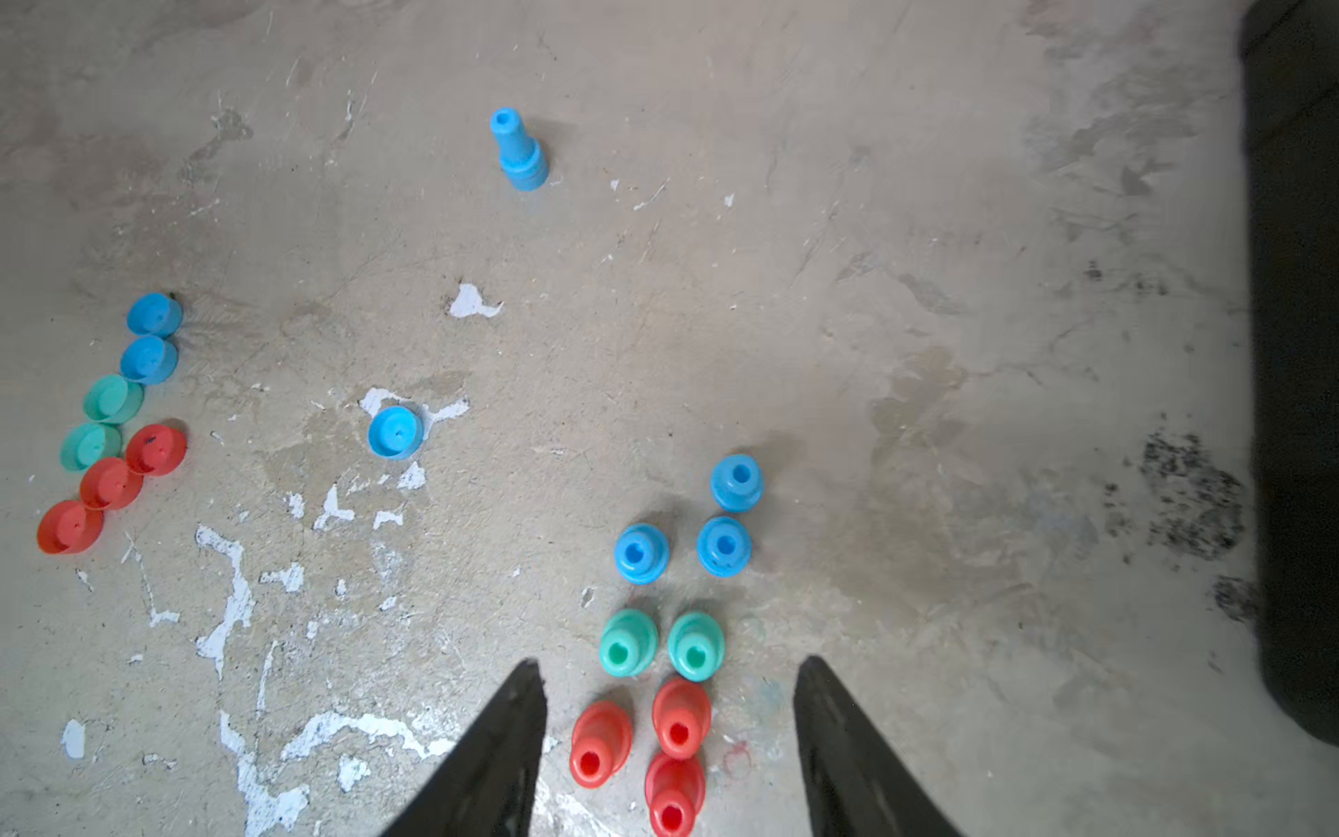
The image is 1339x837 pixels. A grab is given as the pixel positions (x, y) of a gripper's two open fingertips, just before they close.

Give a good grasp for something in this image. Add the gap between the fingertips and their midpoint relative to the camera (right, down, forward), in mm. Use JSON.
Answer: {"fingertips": [[548, 760], [663, 706]], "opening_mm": 55, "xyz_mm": [-26, 130, 208]}

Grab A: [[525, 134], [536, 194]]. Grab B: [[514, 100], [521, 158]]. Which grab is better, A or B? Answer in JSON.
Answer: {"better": "A", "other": "finger_hits_object"}

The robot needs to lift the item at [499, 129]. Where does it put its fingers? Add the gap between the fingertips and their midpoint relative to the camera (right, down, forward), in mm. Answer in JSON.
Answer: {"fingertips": [[511, 204], [537, 128]], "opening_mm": 53, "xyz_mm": [-87, -143, 287]}

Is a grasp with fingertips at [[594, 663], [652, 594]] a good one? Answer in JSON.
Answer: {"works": true}

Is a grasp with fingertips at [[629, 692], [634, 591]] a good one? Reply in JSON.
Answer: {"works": true}

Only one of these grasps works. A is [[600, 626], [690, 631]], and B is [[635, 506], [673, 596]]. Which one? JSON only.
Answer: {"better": "B", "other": "misses"}

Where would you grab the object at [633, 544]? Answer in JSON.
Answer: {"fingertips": [[602, 554], [689, 553]]}

